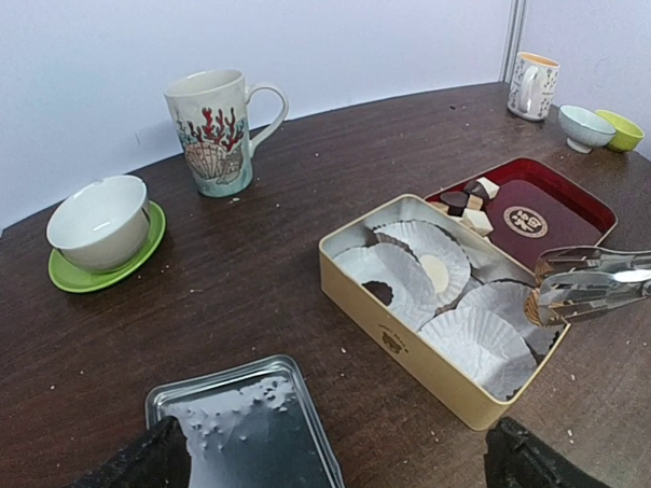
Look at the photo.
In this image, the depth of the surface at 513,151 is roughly 50.7 cm.
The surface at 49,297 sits 31.9 cm from the camera.
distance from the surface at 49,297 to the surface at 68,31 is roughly 35.4 cm
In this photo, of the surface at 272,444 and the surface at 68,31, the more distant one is the surface at 68,31.
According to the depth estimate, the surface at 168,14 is 41.7 cm from the camera.
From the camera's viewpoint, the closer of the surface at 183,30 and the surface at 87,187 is the surface at 87,187.
